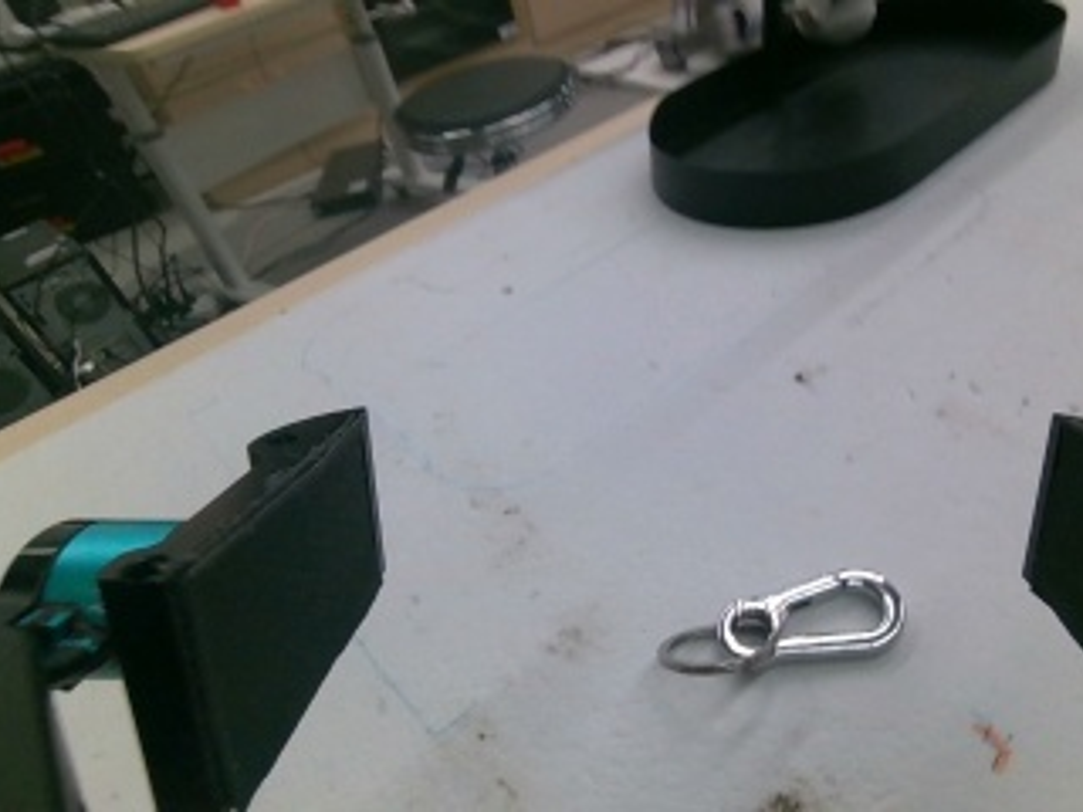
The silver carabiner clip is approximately 0.7 inches in width.
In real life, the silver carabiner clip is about 2.4 inches long.
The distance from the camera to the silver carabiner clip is 7.4 inches.
